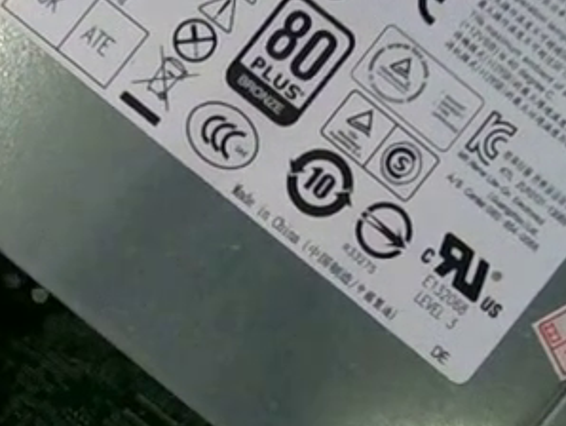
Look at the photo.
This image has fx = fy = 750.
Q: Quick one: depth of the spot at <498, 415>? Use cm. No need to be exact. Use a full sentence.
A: Seen from the camera, the spot at <498, 415> lies at a depth of 8 centimeters.
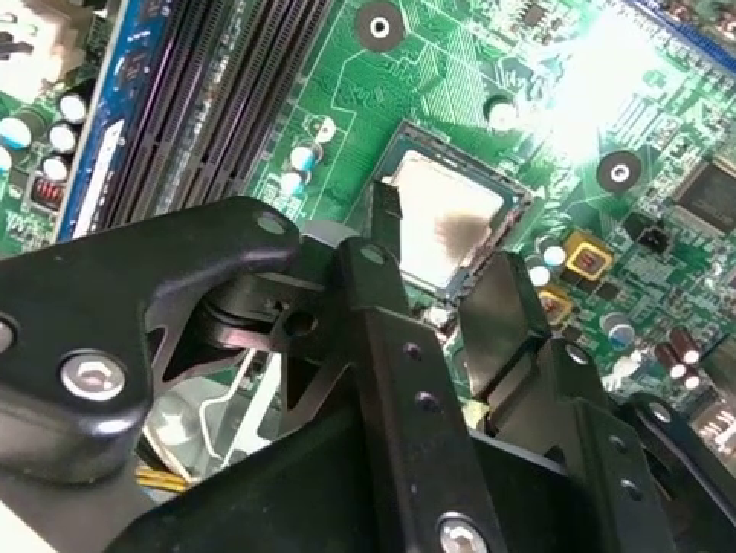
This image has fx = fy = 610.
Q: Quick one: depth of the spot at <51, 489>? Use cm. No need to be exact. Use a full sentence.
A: Seen from the camera, the spot at <51, 489> lies at a depth of 6 centimeters.
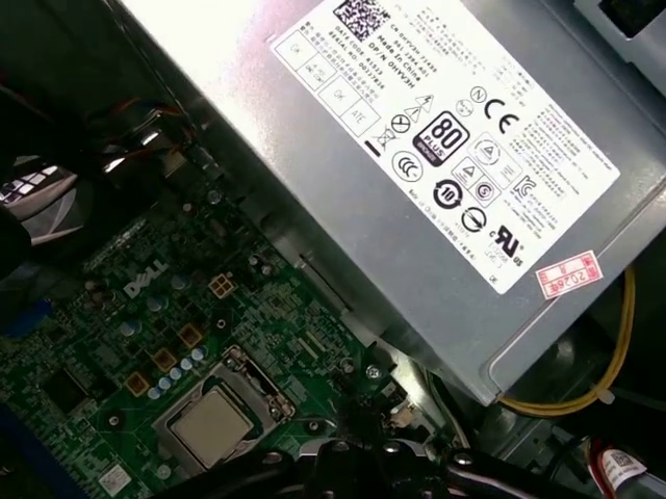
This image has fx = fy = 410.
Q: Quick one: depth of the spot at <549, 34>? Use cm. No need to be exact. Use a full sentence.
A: Seen from the camera, the spot at <549, 34> lies at a depth of 10 centimeters.
